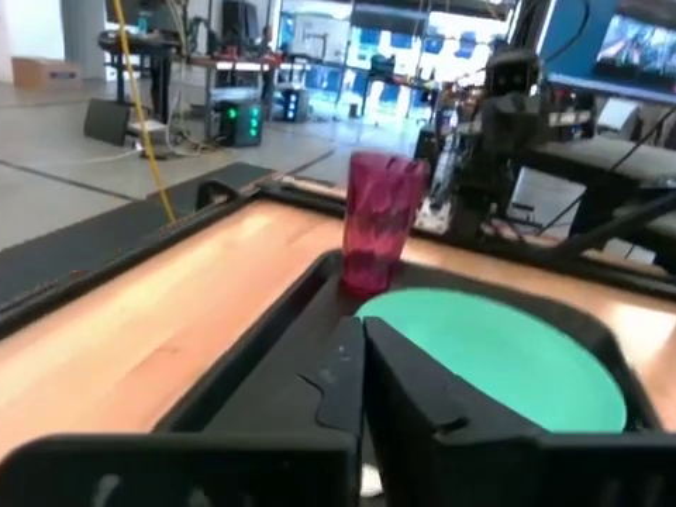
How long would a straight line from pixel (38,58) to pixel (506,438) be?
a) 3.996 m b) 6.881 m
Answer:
b)
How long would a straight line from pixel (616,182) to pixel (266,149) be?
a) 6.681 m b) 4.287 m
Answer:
b)
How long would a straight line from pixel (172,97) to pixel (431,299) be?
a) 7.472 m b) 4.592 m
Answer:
b)
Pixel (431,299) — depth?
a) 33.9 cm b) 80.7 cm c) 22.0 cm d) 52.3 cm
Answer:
d)
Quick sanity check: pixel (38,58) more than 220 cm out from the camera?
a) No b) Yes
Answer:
b)
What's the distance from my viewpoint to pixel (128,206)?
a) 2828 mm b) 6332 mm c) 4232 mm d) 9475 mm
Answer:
a)
